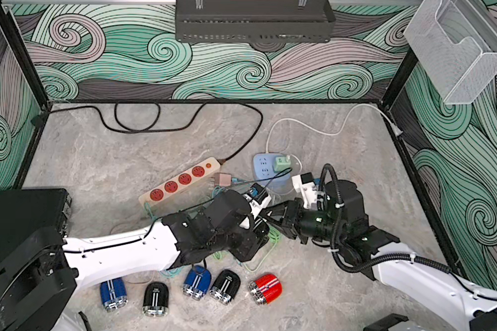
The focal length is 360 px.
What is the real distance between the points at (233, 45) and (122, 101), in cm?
42.1
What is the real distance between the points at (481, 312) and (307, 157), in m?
0.665
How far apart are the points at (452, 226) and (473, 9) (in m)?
0.553
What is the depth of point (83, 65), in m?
1.160
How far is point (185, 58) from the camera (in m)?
1.158
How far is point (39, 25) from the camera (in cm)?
105.8
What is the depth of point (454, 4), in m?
0.912
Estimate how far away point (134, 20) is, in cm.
104.7
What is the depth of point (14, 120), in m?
1.096
